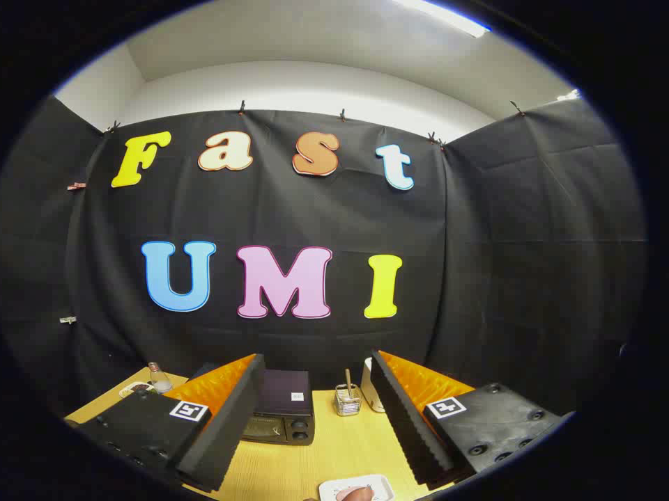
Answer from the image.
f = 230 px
- Estimate the camera's range to the toaster oven at 284,415.
Options: 35 cm | 64 cm
- 35 cm
- what's the gap in depth from point 252,148 to point 430,172
Options: 12 cm | 7 cm | 41 cm | 23 cm
- 23 cm
- what depth is point 335,268 at
Options: 90 cm | 168 cm | 315 cm | 591 cm
- 90 cm
- the depth at point 329,91?
Options: 50 cm | 35 cm | 104 cm | 72 cm
- 104 cm
- How far from the camera would you say point 414,399 is?
Options: 8 cm | 2 cm | 4 cm | 15 cm
- 8 cm
- Which is at a greater distance from the camera, point 315,353 or point 440,104?
Options: point 315,353 | point 440,104
- point 440,104
- I'm wondering how far point 315,353 is from the toaster oven at 284,415.
Options: 19 cm | 31 cm | 49 cm | 12 cm
- 49 cm
